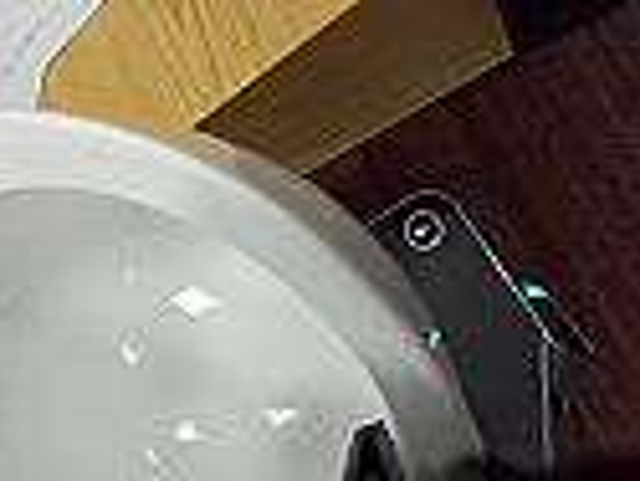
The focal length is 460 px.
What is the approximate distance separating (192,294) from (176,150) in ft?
0.23

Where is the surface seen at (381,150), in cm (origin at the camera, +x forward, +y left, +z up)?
(96.4, -12.9, 18.8)

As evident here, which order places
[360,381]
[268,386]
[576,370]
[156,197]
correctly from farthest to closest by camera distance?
1. [576,370]
2. [268,386]
3. [360,381]
4. [156,197]

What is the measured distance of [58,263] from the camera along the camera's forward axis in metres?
0.16

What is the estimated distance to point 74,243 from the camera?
15.3 cm

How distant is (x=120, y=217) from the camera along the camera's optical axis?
0.14m

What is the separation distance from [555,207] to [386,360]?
2.688ft

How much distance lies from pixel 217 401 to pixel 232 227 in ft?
0.33

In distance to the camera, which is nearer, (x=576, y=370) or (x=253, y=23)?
(x=253, y=23)

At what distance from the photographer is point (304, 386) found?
0.548 feet

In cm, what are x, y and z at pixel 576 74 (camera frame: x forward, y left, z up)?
(76.9, -43.5, 28.3)

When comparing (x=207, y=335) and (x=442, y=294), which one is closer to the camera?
(x=207, y=335)

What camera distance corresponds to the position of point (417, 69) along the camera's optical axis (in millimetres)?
204

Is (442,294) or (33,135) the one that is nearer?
(33,135)

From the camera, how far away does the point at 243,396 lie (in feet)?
0.60

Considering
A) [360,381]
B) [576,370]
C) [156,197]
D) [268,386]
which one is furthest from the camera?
[576,370]

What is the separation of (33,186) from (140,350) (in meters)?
0.08

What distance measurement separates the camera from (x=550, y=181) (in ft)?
2.67

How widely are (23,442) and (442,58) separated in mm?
232

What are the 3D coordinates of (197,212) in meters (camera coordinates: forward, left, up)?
(0.115, 0.030, 0.007)

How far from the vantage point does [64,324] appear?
7.01 inches

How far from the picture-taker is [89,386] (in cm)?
18.6
